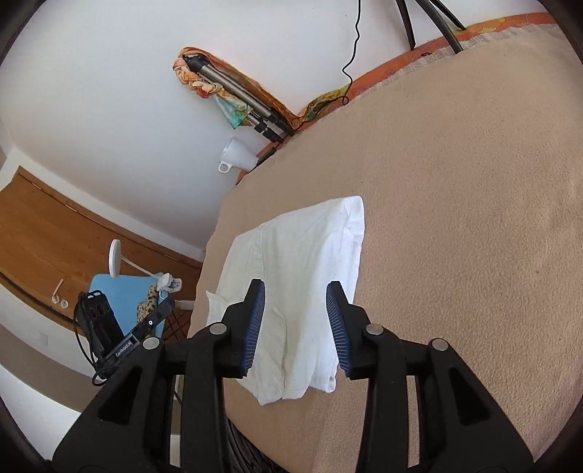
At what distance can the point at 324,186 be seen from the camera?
11.88 inches

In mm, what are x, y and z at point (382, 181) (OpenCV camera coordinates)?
(94, -52, 221)

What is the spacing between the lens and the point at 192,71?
35.2 cm

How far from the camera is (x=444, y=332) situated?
0.391 feet

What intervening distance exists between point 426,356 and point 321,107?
47.1 centimetres

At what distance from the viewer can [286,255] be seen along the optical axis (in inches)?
9.84

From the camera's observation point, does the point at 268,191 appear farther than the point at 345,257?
Yes

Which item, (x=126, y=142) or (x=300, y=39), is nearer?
(x=300, y=39)

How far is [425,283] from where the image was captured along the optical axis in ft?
0.48

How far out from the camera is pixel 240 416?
22.1 cm

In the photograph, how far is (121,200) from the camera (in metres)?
1.12

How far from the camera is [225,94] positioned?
40.1 cm

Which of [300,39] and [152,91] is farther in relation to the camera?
[152,91]

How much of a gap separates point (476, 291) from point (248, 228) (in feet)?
1.31

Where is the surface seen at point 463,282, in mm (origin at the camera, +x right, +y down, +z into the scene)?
(122, 37, 123)

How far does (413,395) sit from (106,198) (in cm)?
169.6

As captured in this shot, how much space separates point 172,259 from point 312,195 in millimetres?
1532
